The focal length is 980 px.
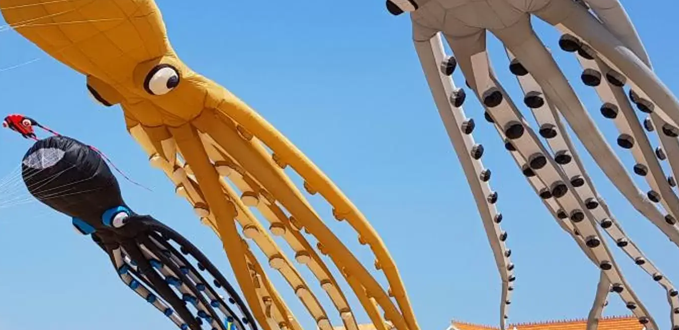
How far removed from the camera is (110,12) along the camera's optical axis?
49.9ft

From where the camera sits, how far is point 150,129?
17855 millimetres

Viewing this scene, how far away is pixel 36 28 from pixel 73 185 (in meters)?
8.37

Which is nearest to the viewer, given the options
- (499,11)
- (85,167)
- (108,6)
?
(108,6)

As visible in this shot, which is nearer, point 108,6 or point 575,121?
point 108,6

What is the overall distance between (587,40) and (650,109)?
1808 mm

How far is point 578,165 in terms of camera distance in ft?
64.9

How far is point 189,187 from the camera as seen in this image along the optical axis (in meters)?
19.0

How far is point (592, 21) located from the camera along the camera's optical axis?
1802 cm

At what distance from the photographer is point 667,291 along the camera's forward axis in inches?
897

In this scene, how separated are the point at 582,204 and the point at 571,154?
1275mm

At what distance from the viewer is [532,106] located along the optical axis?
1876 centimetres

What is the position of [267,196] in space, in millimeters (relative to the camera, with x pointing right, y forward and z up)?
(-1364, 18361, -593)

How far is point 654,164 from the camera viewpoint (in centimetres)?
1880

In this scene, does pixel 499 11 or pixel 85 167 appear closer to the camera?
pixel 499 11

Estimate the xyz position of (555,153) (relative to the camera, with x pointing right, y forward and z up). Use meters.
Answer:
(4.17, 19.46, 0.23)

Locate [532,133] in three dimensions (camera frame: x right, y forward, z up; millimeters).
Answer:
(3663, 19158, 609)

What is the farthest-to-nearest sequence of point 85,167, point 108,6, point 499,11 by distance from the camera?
1. point 85,167
2. point 499,11
3. point 108,6

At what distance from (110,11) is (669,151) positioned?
10.5m

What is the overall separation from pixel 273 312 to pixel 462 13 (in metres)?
6.95

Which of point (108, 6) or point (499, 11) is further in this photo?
point (499, 11)

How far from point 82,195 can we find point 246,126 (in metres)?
7.19

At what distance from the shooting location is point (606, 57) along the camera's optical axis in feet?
58.6
